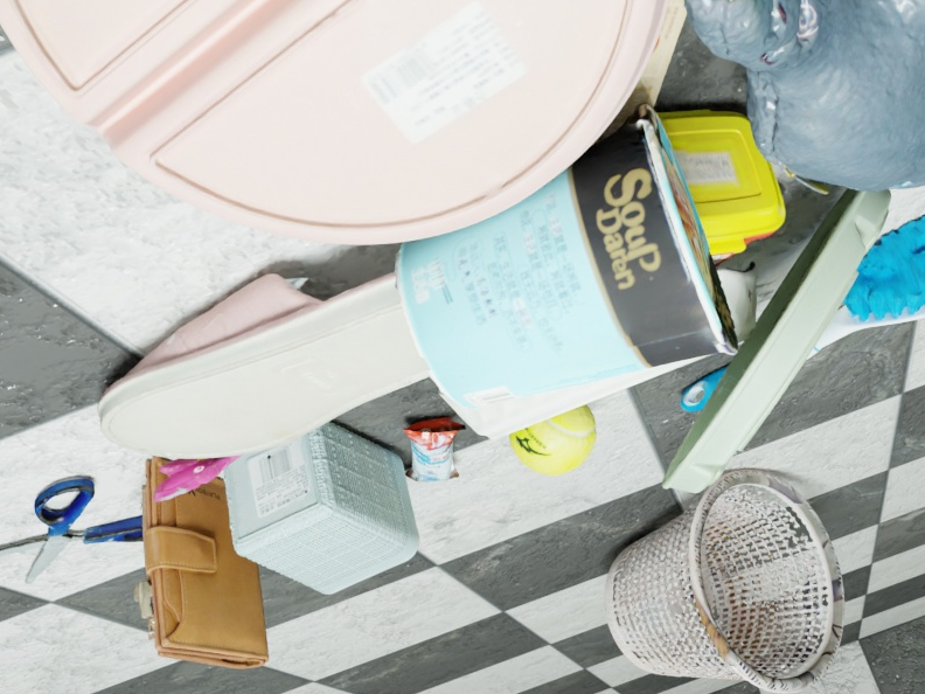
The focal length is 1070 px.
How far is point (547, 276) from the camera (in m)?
0.397
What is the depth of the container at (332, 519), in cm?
75.8
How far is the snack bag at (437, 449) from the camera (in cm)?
81.7
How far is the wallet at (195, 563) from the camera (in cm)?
73.1
